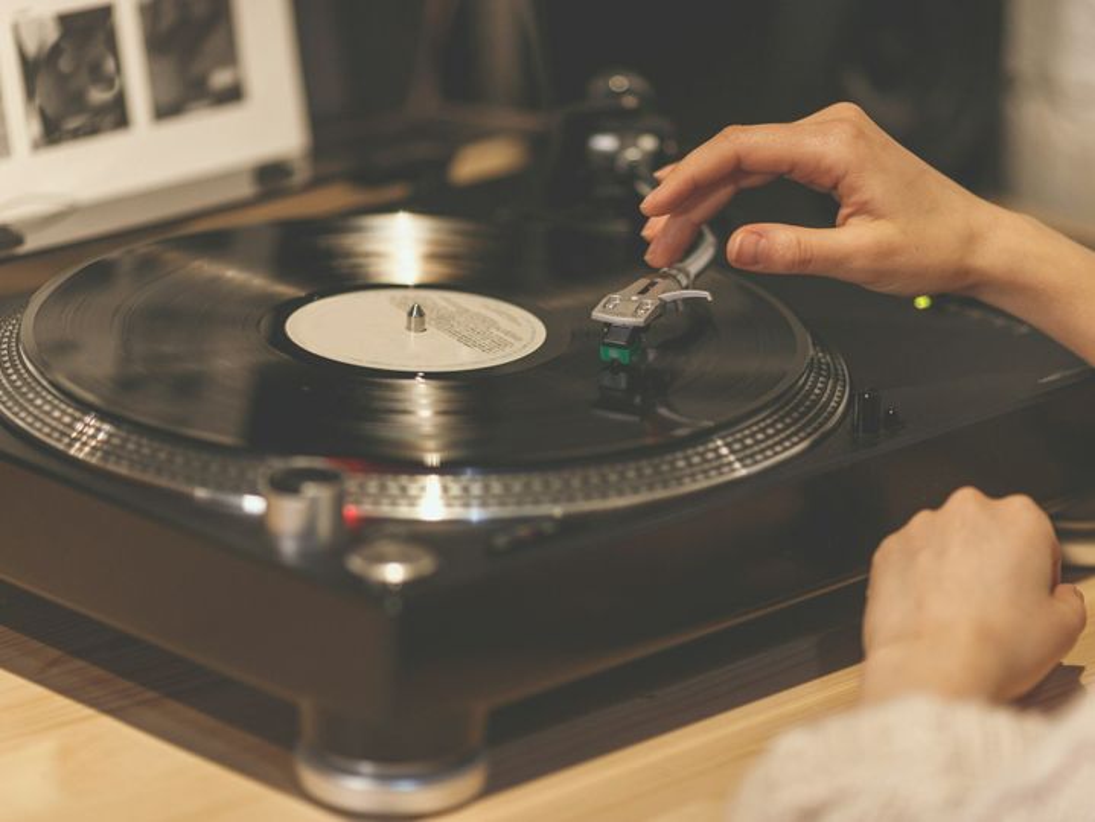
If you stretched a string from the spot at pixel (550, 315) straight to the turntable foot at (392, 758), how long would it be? 24.3 centimeters.
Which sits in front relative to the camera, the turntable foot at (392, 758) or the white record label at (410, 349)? The turntable foot.
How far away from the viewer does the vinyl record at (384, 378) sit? 102.0 centimeters.
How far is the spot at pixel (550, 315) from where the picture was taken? 110.2 centimeters.
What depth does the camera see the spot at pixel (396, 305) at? 111.3 centimeters.
